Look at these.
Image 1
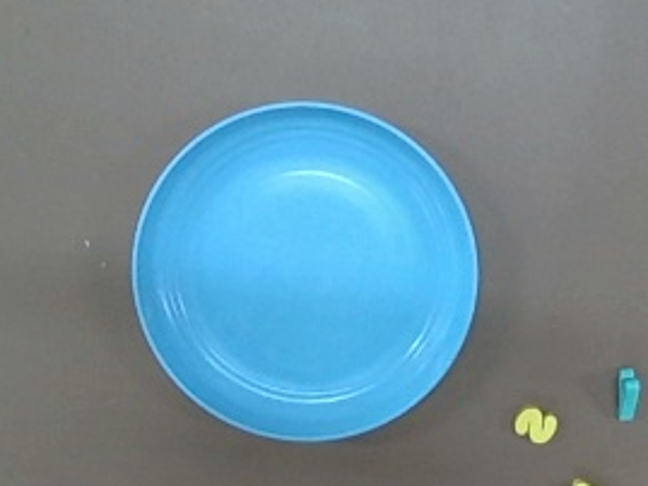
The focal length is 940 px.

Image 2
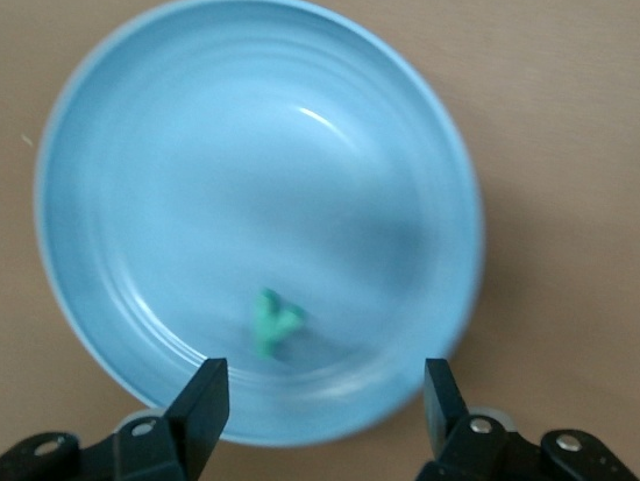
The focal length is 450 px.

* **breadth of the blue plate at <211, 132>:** 19.8 cm.
